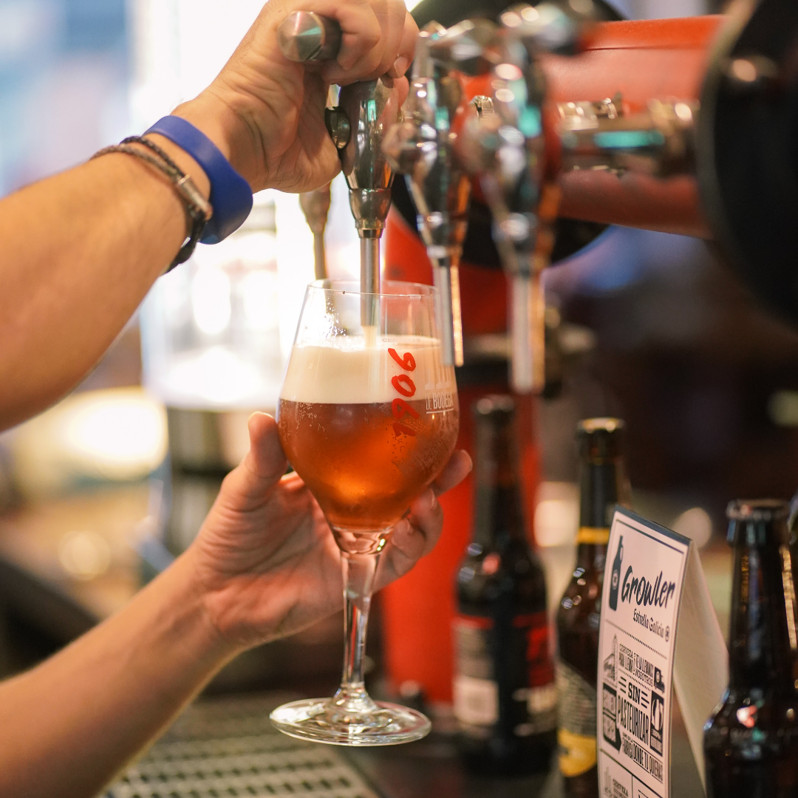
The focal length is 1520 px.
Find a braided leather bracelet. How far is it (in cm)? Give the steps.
Location: (180, 185)
Edges: (132, 136), (201, 236)
Size in pixels = sqrt((201 - 132)^2 + (236 - 136)^2) = 121 px
Actual size ≈ 5.7 cm
Distance = focal length * actual size / size in pixels = 1520 * 5.7 / 121 = 71.6 cm
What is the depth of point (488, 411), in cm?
100.9
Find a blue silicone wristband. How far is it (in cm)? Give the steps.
Location: (216, 172)
Edges: (176, 117), (239, 227)
Size in pixels = sqrt((239 - 176)^2 + (227 - 117)^2) = 127 px
Actual size ≈ 6.1 cm
Distance = focal length * actual size / size in pixels = 1520 * 6.1 / 127 = 73.0 cm
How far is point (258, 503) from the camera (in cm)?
87.3
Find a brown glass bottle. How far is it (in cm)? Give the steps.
Location: (501, 616)
Edges: (495, 399), (507, 772)
Size in pixels = sqrt((507 - 495)^2 + (772 - 399)^2) = 373 px
Actual size ≈ 23.5 cm
Distance = focal length * actual size / size in pixels = 1520 * 23.5 / 373 = 95.8 cm
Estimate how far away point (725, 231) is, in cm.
54.7
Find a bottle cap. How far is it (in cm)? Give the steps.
Location: (756, 518)
Edges: (728, 521), (787, 515)
Size in pixels = sqrt((787 - 728)^2 + (521 - 515)^2) = 59 px
Actual size ≈ 2.7 cm
Distance = focal length * actual size / size in pixels = 1520 * 2.7 / 59 = 69.6 cm
